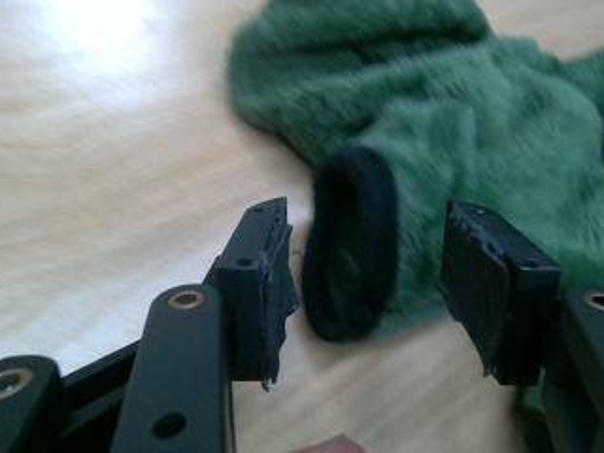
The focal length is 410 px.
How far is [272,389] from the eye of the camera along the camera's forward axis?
0.11m

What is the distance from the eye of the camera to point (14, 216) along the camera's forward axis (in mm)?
112

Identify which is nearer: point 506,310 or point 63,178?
point 506,310

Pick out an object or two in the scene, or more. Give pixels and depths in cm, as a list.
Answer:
- black cuff (352, 242): 10.2 cm

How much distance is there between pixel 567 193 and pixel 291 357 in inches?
3.86

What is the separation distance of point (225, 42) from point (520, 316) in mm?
151

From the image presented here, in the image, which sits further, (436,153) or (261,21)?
(261,21)

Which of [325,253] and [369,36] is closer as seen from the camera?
[325,253]

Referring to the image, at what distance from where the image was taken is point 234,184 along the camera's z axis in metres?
0.14

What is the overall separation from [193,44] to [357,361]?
13.1cm

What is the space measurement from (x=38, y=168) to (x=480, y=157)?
0.418 ft

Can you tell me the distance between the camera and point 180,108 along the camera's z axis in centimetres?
14.4

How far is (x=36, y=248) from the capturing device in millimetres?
110

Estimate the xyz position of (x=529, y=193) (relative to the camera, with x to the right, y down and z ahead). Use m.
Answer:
(0.067, -0.010, 0.117)

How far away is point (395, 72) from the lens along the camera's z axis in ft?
0.42

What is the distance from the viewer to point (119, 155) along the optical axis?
0.424 feet

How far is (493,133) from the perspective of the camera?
0.12 meters

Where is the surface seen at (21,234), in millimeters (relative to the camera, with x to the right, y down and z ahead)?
(-73, 2, 110)
